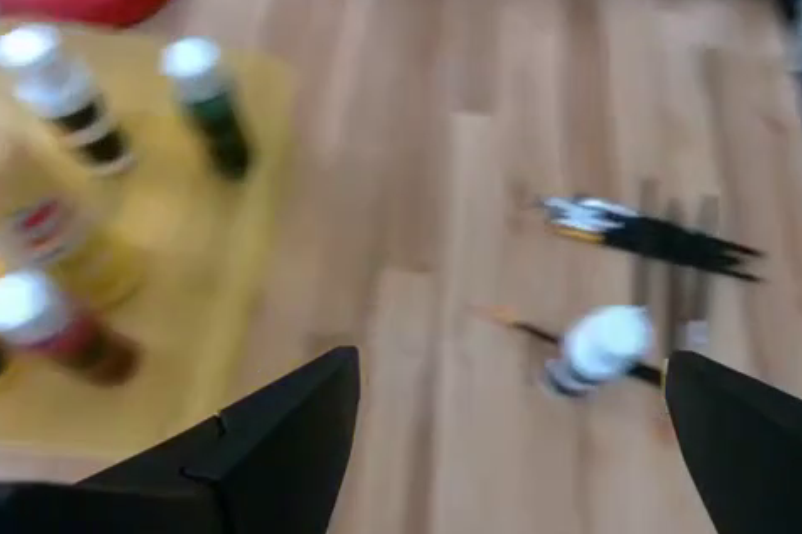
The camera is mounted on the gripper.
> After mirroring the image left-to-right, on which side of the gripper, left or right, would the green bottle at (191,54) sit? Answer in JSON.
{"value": "right"}
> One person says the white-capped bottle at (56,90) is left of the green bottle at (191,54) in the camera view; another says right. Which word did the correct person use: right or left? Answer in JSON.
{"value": "left"}
